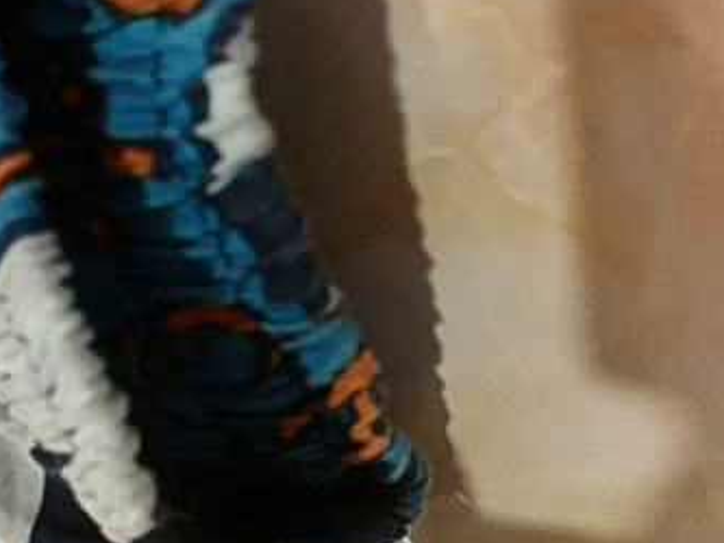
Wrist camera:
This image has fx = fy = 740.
Question: camera to the spot at pixel (579, 268) distance pls
[millimeters]
Answer: 72 millimeters.

Question: The spot at pixel (298, 287) is how far from the camera? [millimeters]
Answer: 65 millimeters.

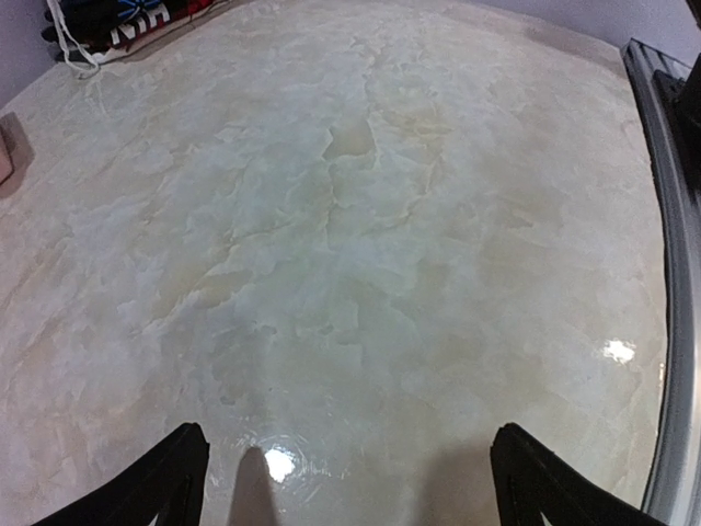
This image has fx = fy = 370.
Question: camera to the spot at pixel (296, 460) distance pls
[millimeters]
Answer: 116 millimeters.

Question: The spot at pixel (129, 347) is how far from the camera? [millimeters]
Answer: 141 millimeters.

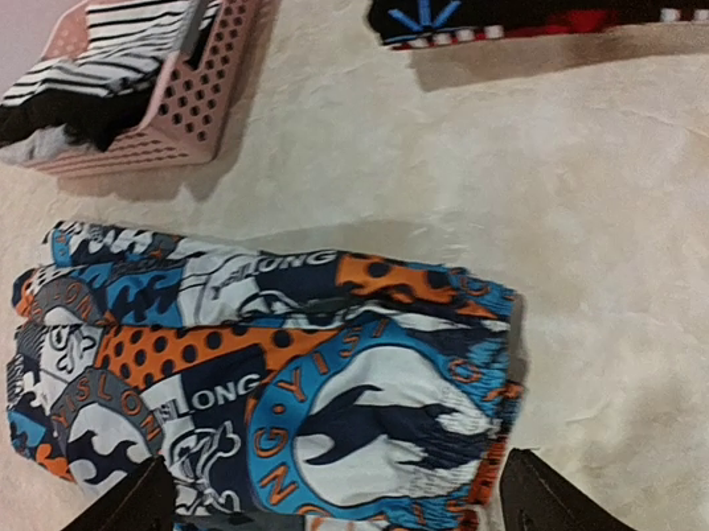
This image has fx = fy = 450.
Question: camera to the spot at pixel (557, 342) distance pls
[millimeters]
Answer: 224 millimeters.

Question: The spot at pixel (228, 379) is how far from the camera? [millimeters]
Answer: 264 millimeters.

